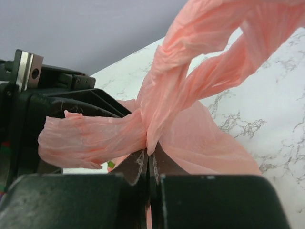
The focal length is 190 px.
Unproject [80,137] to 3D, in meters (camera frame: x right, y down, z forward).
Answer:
(-0.043, 0.014, 0.112)

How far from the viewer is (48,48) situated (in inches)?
24.80

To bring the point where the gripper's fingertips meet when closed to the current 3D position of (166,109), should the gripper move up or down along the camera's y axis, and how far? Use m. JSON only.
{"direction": "up", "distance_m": 0.024}

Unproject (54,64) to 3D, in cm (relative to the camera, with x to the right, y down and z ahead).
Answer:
(-35.7, -18.5, 67.9)

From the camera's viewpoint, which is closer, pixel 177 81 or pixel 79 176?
pixel 79 176

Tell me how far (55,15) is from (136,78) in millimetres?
311

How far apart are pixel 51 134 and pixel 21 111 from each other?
19 mm

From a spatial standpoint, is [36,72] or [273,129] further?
[273,129]

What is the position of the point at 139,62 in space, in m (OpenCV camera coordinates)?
(-0.039, -0.175, 0.620)

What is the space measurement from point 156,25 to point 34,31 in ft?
1.332

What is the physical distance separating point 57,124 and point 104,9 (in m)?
0.605

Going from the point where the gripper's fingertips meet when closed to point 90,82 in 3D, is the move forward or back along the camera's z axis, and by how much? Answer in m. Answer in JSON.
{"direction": "forward", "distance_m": 0.030}

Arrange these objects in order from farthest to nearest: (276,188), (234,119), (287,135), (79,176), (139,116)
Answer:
1. (234,119)
2. (287,135)
3. (276,188)
4. (139,116)
5. (79,176)

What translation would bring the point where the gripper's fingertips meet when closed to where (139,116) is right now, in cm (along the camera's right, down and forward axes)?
(-0.6, -2.0, -3.3)

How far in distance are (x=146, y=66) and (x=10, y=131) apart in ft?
1.718

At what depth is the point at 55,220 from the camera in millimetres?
30

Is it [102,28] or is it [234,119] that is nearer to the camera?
[234,119]

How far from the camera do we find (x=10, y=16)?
537 millimetres

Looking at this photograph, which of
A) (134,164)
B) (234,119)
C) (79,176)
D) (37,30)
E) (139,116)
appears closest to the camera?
(79,176)

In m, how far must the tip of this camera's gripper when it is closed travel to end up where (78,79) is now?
0.076

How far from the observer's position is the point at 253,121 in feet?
1.227

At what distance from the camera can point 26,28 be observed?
0.570 metres

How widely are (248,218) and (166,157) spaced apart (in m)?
0.071

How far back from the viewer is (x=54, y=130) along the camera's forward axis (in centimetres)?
10.0

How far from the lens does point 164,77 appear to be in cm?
10.1

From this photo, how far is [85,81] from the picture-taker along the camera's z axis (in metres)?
0.167

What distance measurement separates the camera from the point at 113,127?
0.116m
